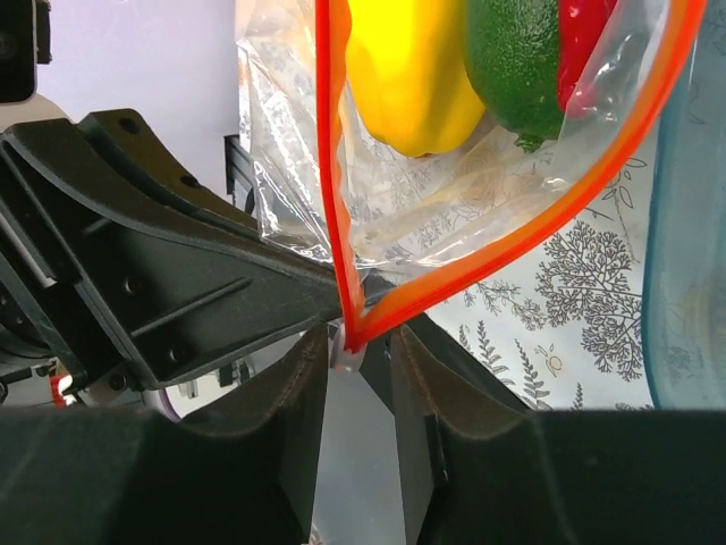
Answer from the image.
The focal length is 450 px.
yellow pepper (x, y) ... x=408, y=80
